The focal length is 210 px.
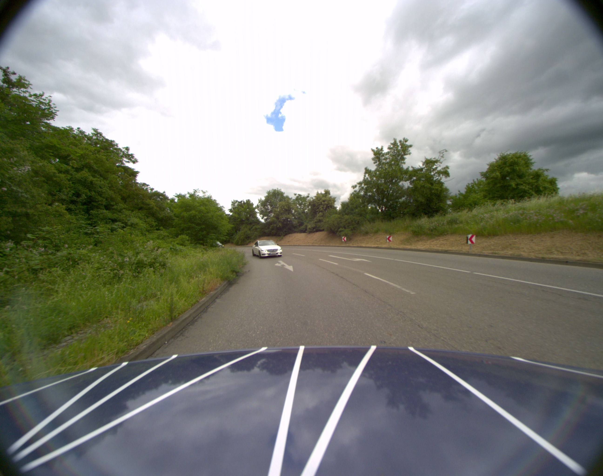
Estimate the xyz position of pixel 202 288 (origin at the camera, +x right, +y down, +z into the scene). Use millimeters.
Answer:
(-2782, 1330, 5905)

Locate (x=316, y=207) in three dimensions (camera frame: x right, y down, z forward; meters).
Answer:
(2.42, -5.59, 36.20)

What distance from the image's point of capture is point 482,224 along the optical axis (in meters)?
14.4

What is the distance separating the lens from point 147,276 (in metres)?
6.41

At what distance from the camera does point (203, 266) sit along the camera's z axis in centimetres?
902

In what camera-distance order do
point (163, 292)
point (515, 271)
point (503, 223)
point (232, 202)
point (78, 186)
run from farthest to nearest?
point (232, 202) > point (503, 223) > point (78, 186) > point (515, 271) > point (163, 292)

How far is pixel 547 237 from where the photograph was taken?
412 inches

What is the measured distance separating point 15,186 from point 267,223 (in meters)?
40.6

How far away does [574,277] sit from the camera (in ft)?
20.6

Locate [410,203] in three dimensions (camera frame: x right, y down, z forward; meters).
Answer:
(12.93, -4.37, 25.46)

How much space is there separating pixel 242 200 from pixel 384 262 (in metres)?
44.8

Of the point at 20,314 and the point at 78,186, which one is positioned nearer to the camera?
the point at 20,314

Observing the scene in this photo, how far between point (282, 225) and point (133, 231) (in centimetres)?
2668

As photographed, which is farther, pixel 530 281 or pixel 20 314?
pixel 530 281

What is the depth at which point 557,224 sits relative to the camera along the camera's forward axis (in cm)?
1038

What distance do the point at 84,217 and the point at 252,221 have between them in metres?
36.0

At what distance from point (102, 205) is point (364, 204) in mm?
27350

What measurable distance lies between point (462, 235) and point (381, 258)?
278 inches

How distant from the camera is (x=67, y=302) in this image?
4.40m

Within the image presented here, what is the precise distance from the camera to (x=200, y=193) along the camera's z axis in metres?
20.7

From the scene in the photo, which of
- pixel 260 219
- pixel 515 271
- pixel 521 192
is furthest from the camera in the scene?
pixel 260 219

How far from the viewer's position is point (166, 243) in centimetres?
1389

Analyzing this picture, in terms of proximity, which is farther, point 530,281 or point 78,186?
point 78,186
